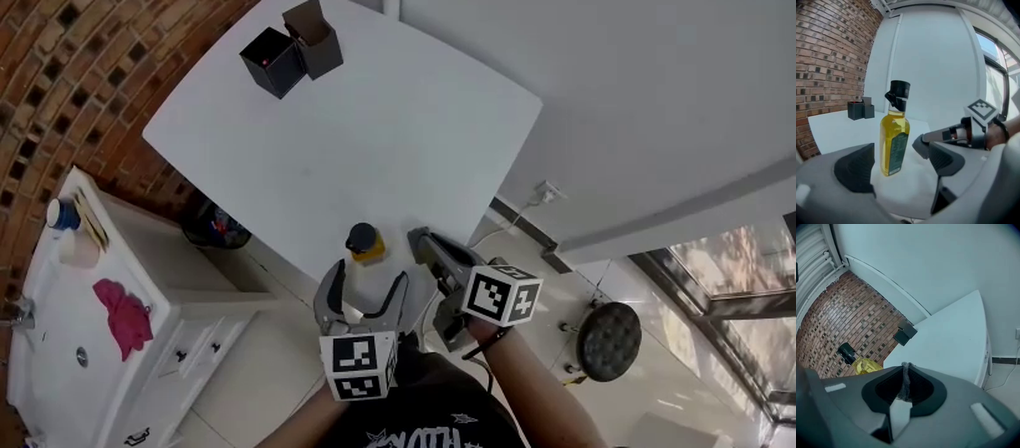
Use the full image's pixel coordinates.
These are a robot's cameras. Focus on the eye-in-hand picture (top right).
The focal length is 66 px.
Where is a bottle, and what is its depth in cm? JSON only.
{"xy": [894, 135], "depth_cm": 9.6}
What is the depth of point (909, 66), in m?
0.55
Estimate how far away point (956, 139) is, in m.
0.10
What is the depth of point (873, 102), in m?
0.74
